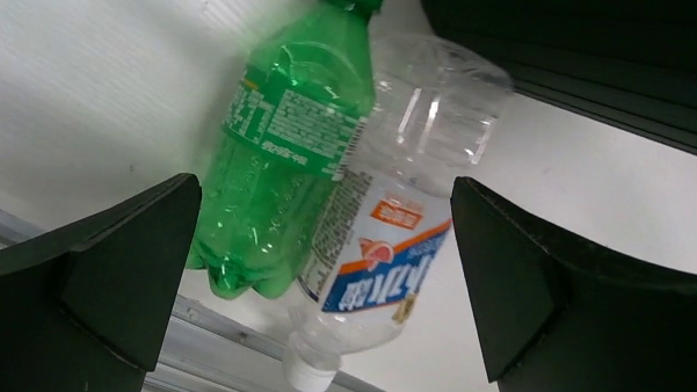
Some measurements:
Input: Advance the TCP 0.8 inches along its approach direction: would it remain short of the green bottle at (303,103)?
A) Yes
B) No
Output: A
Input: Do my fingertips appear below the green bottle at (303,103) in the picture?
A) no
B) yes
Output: B
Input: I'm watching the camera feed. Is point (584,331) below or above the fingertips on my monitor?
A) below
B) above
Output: A
